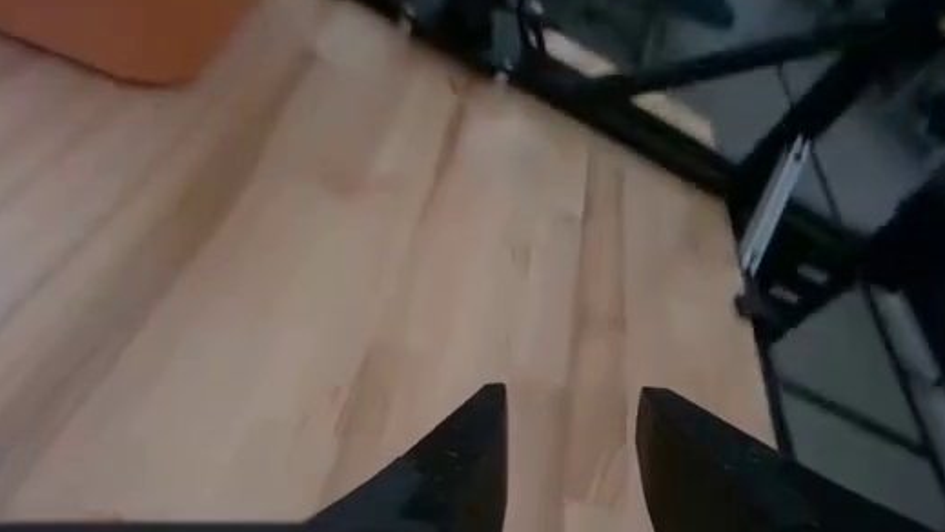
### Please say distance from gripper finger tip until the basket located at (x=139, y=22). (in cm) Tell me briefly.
The distance from the fingertips to the basket located at (x=139, y=22) is 38.8 cm.

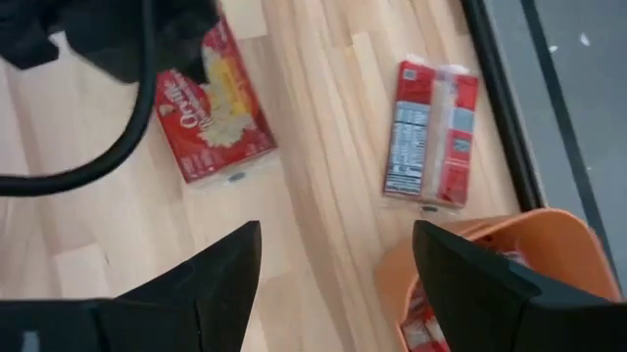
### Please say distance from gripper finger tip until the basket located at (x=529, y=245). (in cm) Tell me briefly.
The distance from the fingertips to the basket located at (x=529, y=245) is 30.7 cm.

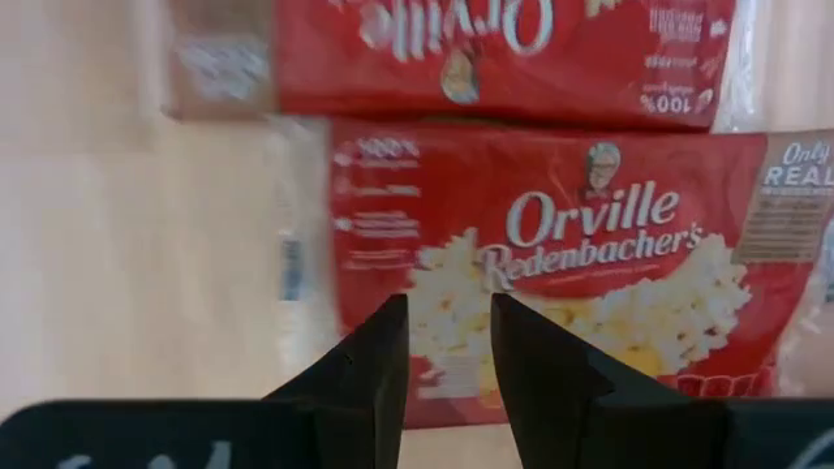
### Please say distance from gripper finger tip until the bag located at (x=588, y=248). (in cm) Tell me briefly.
The distance from the fingertips to the bag located at (x=588, y=248) is 4.8 cm.

